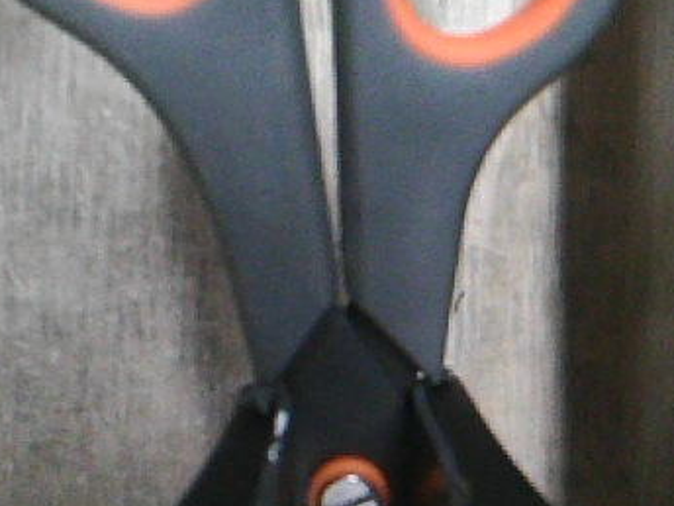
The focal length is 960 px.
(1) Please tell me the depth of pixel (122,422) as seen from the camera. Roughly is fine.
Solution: 157 millimeters
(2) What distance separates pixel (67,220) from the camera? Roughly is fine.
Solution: 152 millimeters
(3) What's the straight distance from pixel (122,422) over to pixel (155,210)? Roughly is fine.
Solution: 34 millimeters
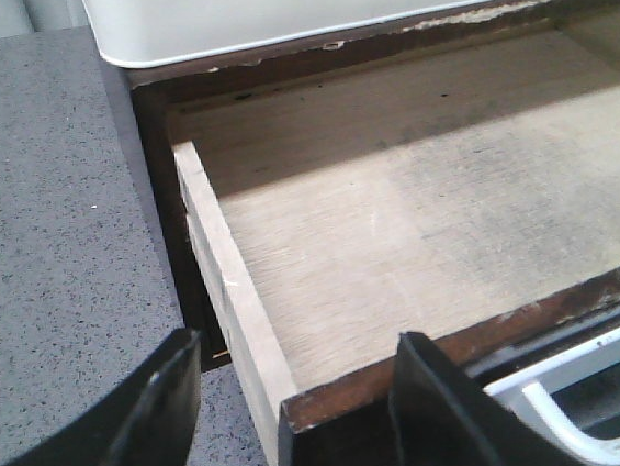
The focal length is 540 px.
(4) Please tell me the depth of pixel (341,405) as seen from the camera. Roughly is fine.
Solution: 138 millimeters
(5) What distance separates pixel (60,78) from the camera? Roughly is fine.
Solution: 575 millimeters
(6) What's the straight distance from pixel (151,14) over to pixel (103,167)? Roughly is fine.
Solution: 322 millimeters
